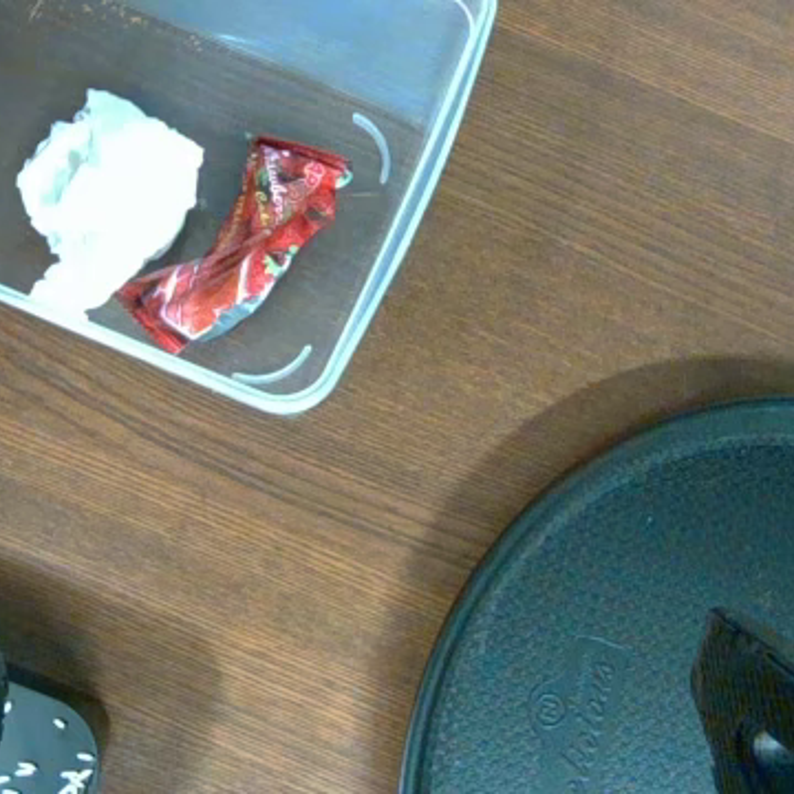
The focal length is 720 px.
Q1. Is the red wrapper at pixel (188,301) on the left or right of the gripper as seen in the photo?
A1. left

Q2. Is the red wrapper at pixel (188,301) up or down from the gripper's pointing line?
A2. down

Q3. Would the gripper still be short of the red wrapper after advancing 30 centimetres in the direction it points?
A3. no

